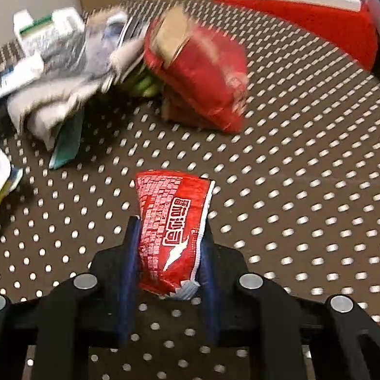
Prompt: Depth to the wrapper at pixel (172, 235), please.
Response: It's about 4.0 inches away.

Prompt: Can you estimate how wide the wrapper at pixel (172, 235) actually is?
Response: It's about 0.9 inches across.

